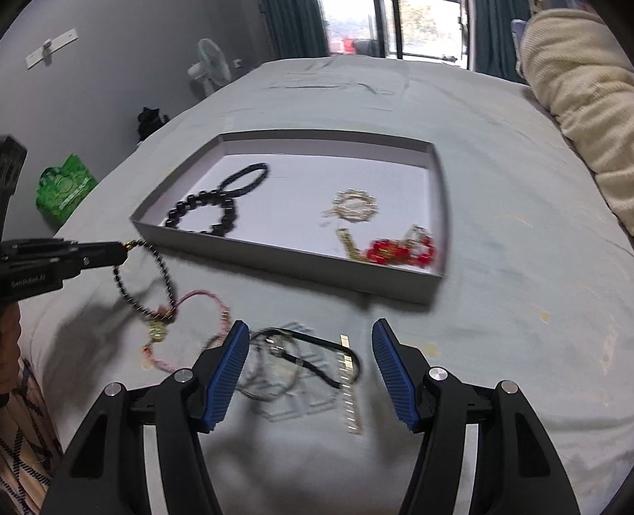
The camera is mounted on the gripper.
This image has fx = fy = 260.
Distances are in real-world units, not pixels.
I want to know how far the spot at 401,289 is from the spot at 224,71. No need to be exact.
190 centimetres
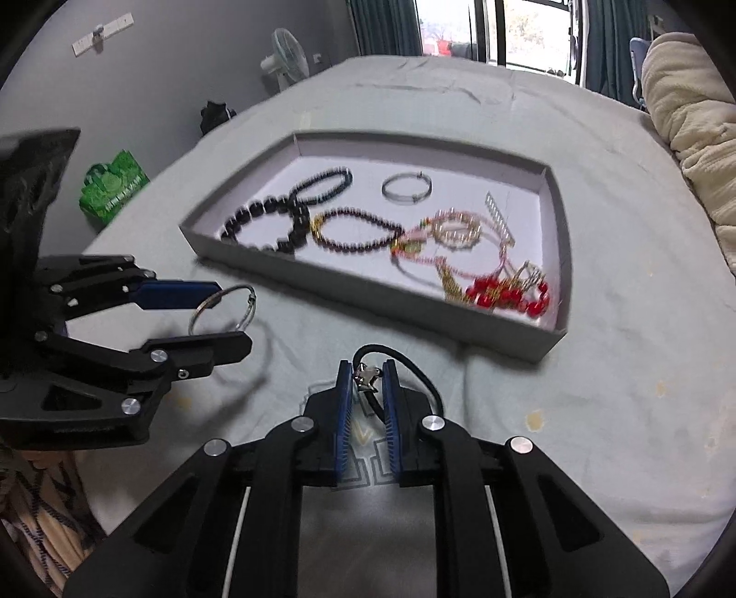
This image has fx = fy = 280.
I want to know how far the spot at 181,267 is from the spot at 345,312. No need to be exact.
18 centimetres
